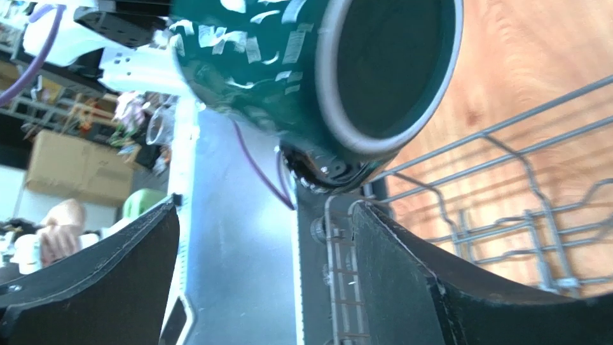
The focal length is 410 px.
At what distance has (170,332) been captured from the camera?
78.9 cm

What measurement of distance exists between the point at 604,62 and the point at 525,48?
70 millimetres

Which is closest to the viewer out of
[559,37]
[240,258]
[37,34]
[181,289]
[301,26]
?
[301,26]

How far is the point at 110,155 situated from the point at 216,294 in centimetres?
370.3

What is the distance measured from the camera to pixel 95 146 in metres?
3.89

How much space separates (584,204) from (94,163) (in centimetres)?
412.8

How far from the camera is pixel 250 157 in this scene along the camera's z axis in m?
0.75

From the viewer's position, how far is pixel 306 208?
589 mm

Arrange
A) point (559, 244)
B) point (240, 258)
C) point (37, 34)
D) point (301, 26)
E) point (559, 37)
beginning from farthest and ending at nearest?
point (240, 258), point (37, 34), point (559, 37), point (559, 244), point (301, 26)

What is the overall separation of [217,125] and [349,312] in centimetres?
57.7

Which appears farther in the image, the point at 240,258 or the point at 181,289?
the point at 181,289

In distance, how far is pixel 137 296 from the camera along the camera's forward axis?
0.10 m

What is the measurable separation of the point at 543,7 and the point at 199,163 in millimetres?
698

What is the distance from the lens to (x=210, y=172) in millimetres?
854

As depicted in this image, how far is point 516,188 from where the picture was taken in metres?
0.39

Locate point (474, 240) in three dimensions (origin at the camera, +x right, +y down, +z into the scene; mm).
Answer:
(157, 64, 405)

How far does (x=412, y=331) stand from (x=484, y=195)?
353 mm

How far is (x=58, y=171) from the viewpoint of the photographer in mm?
3522

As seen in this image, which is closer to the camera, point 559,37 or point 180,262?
point 559,37

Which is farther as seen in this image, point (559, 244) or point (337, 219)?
point (337, 219)

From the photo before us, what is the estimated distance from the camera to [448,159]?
447mm

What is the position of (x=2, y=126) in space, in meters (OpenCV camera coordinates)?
(-2.819, -0.419, 3.503)

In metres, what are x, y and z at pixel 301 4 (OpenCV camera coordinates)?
(-0.002, -0.050, 0.122)
